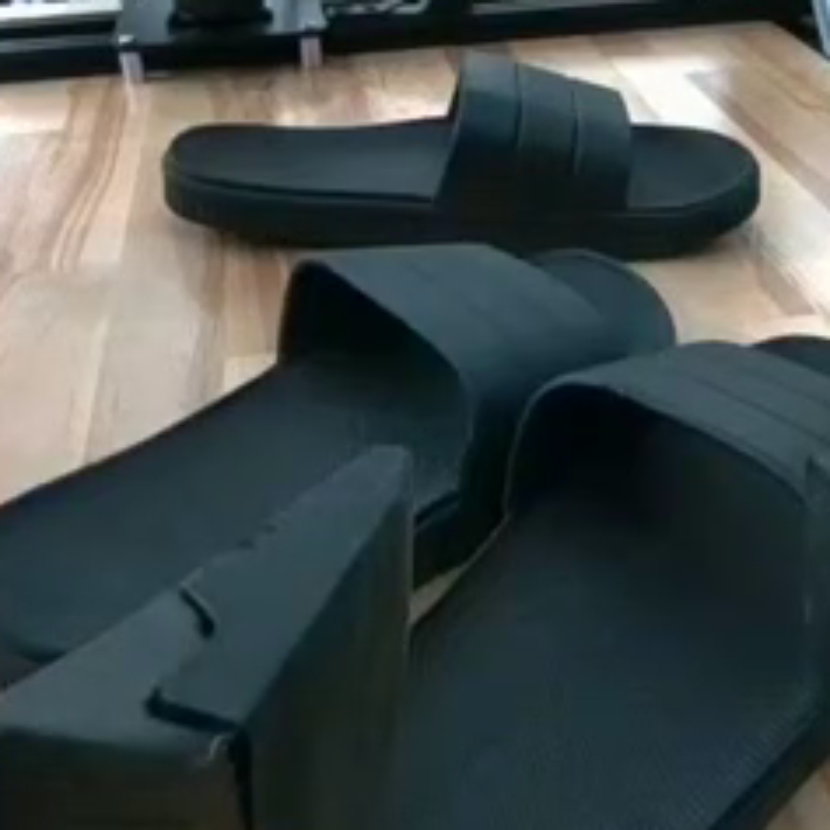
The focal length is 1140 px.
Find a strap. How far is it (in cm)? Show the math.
Location: (541, 124)
Edges: (454, 130), (627, 154)
Apparent span = sqrt((627 - 454)**2 + (154 - 130)**2) = 175 px
True span ~ 7.4 cm
Depth = focal length * true span / apparent span = 1140 * 7.4 / 175 = 48.2 cm
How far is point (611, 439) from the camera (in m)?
0.317
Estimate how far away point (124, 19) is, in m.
0.729
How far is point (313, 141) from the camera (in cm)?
53.2
